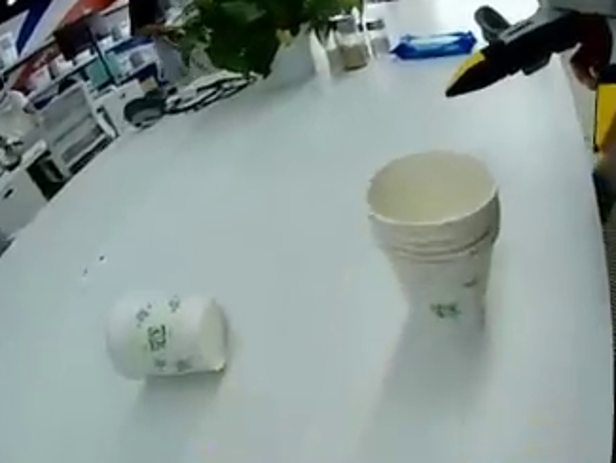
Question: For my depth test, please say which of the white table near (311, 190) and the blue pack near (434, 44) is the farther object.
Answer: The blue pack is further.

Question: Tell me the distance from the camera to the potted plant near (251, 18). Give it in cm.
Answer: 69.4cm.

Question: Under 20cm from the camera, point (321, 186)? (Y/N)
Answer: N

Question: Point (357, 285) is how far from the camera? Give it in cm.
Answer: I'd say 31.9cm.

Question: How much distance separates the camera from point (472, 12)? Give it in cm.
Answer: Close to 112.7cm.

